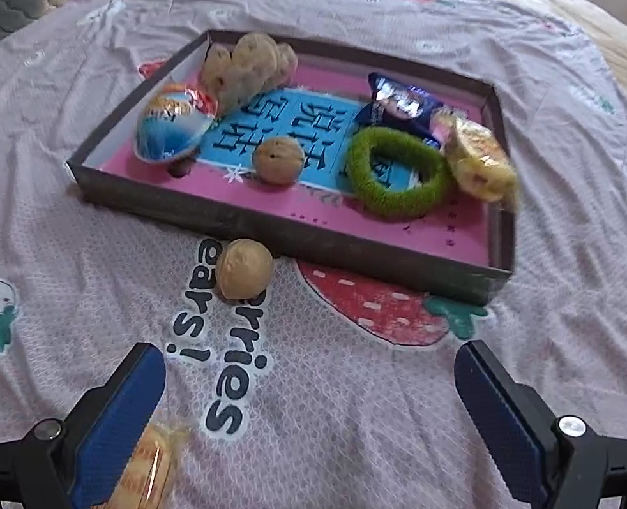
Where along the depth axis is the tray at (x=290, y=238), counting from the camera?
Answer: 22.5 centimeters
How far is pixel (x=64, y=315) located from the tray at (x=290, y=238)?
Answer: 14.3 centimeters
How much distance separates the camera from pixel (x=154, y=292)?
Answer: 21.5 centimeters
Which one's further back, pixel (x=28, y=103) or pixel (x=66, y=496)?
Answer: pixel (x=28, y=103)
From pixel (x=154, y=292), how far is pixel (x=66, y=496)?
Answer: 17.0 centimeters
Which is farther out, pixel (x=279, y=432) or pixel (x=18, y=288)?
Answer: pixel (x=18, y=288)
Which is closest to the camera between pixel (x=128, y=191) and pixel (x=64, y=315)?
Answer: pixel (x=64, y=315)
